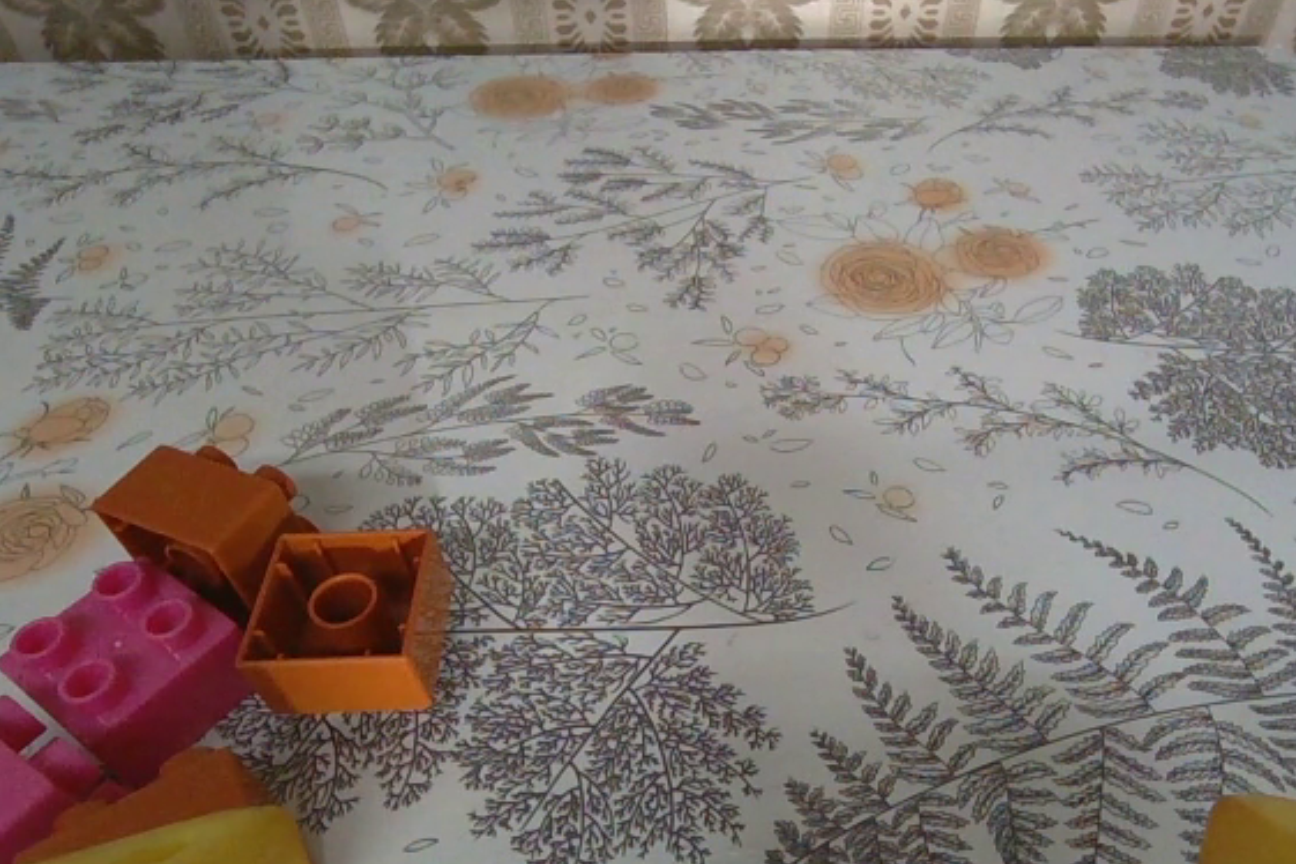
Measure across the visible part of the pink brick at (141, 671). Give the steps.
Actual size: about 3.6 cm
Endpoints: (75, 605), (204, 734)
Apparent size = sqrt((204 - 75)^2 + (734 - 605)^2) = 182 px
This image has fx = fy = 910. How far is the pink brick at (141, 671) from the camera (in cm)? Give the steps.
Distance from the camera = focal length * actual size / apparent size = 910 * 3.6 / 182 = 18.0 cm
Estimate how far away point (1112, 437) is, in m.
0.241
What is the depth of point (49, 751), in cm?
14.8
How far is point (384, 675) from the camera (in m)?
0.169
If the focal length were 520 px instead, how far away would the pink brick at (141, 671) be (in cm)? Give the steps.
Distance from the camera = focal length * actual size / apparent size = 520 * 3.6 / 182 = 10.3 cm
